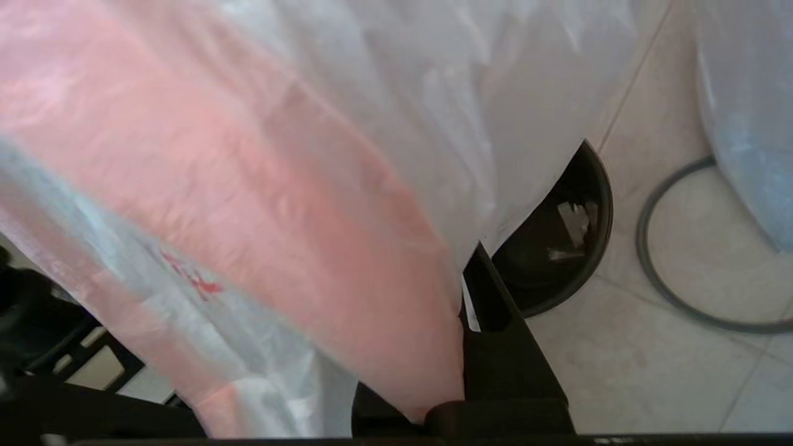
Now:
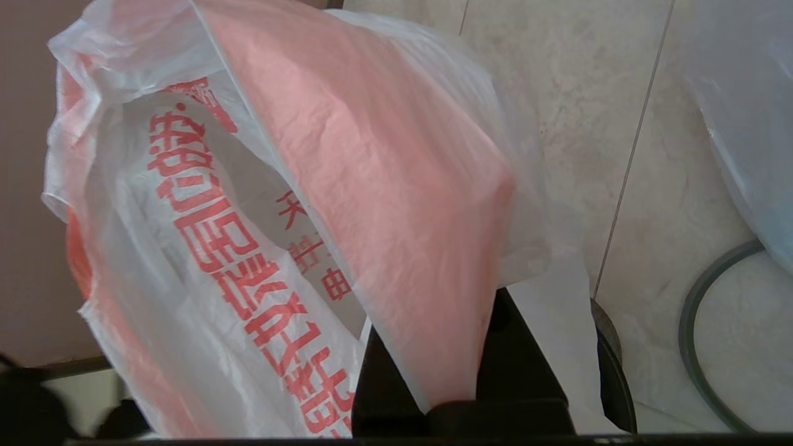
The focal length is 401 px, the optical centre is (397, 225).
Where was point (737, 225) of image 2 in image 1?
[698, 146]
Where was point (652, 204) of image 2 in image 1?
[638, 125]
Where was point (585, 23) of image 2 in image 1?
out of view
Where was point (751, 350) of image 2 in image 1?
[686, 239]
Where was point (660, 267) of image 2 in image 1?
[634, 174]
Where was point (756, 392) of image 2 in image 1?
[683, 268]
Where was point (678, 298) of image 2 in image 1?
[642, 198]
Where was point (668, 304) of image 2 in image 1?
[634, 202]
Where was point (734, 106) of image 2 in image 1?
[720, 29]
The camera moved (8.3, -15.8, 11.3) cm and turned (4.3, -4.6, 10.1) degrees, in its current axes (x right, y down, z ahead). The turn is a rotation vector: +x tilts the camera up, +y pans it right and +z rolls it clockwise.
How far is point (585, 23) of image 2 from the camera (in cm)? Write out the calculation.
Match in image 1: out of view, so can't triangulate
Depth by eye ≈ 59.1 cm
